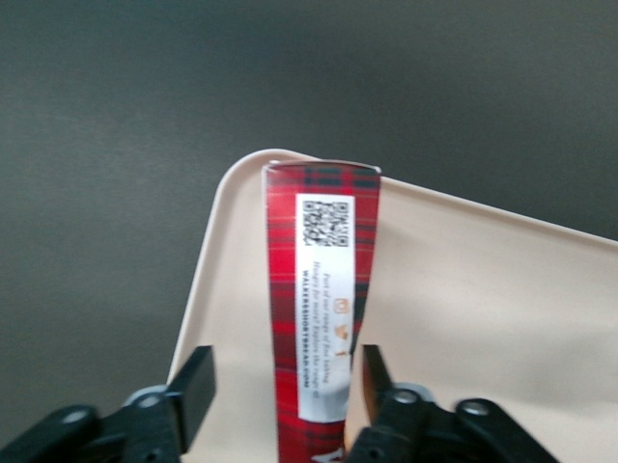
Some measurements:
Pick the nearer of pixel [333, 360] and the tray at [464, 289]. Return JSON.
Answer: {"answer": "pixel [333, 360]"}
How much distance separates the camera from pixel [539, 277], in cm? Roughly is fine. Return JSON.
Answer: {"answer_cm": 24}
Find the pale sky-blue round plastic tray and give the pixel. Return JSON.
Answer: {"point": null}
